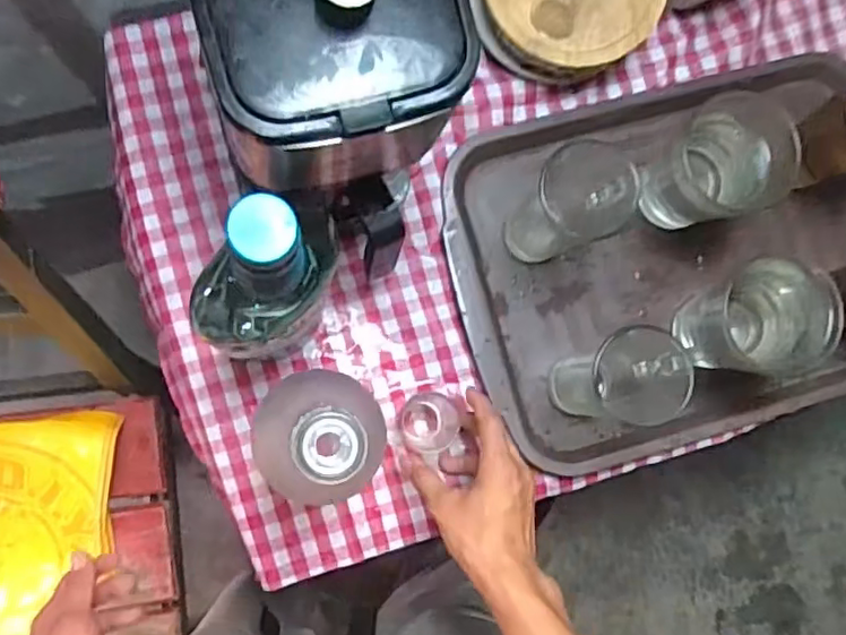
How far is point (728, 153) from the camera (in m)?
0.520
